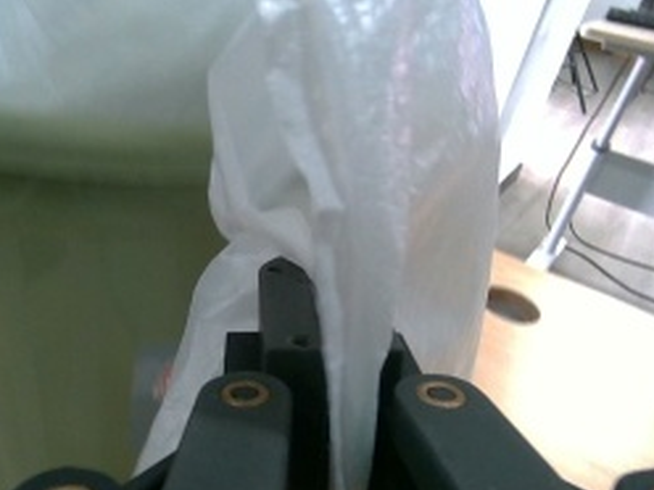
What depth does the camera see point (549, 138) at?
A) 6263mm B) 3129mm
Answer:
B) 3129mm
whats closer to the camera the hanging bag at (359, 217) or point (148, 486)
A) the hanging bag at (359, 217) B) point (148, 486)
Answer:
B) point (148, 486)
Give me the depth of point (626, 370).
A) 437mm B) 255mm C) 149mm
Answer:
A) 437mm
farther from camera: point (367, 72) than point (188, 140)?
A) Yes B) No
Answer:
B) No
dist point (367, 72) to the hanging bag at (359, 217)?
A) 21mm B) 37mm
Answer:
A) 21mm
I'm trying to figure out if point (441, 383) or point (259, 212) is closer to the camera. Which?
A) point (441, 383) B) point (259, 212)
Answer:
A) point (441, 383)
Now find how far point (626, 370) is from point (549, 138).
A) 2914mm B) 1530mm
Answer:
A) 2914mm
